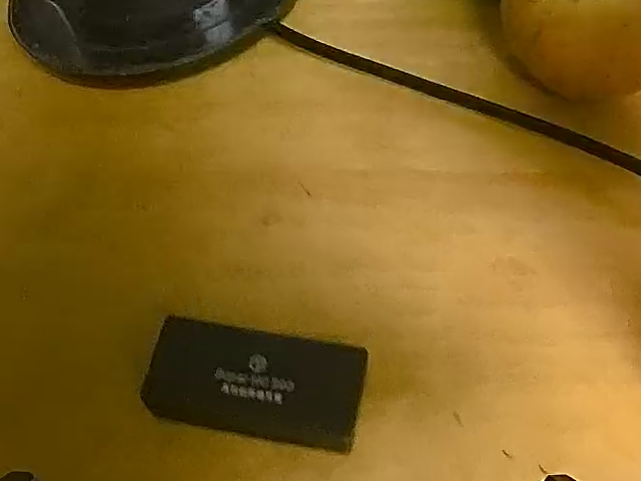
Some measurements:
Input: In the picture, would the onion be moved right or left to get to the small flat black box at (256,383)?
Output: left
Input: Is the gripper opening of 7 centimeters too narrow to fit around the small flat black box at (256,383)? True or false?
Output: false
Input: with the onion as reference, is the small flat black box at (256,383) up or down in the image
Output: down
